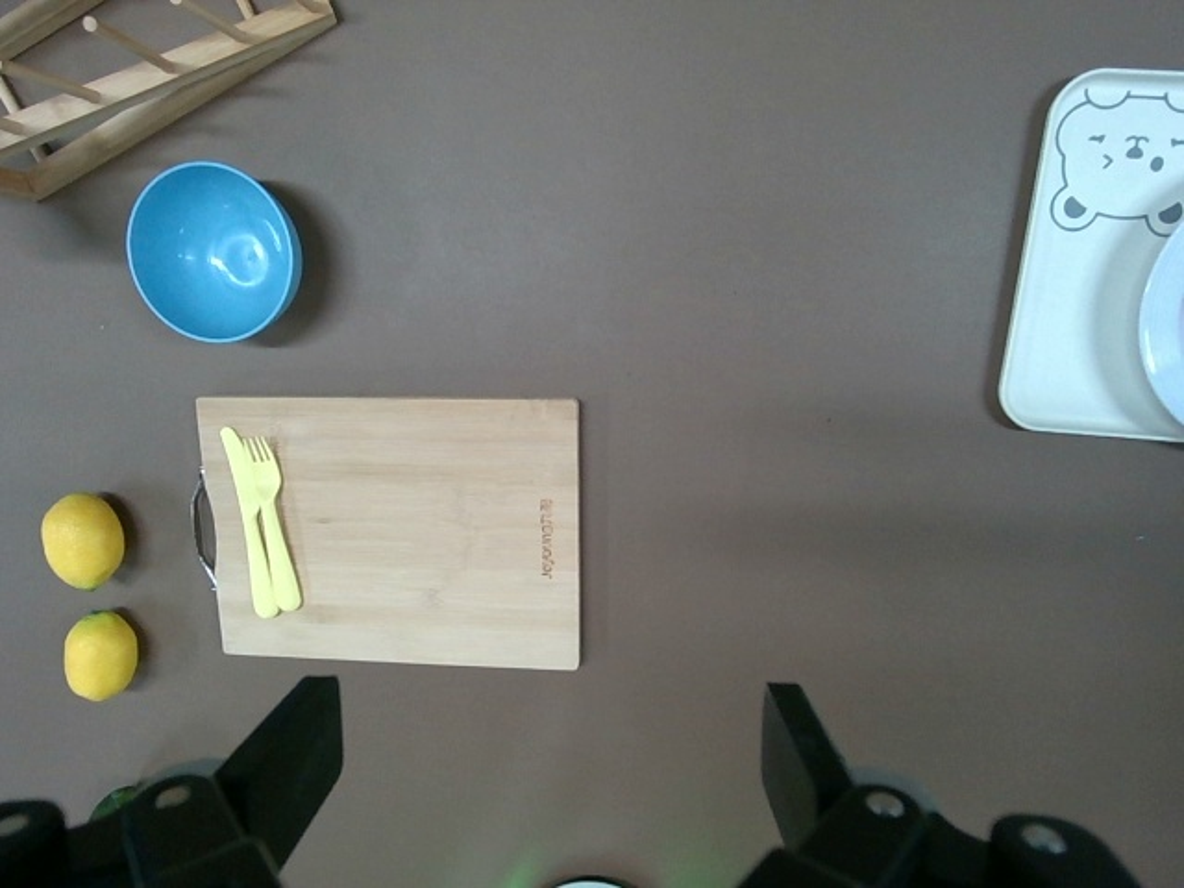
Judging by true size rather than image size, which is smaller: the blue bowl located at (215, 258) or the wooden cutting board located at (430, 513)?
blue bowl
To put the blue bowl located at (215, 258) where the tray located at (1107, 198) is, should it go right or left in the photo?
right
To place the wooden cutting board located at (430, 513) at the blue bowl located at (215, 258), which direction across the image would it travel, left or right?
left
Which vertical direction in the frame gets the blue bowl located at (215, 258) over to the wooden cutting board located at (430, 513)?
down
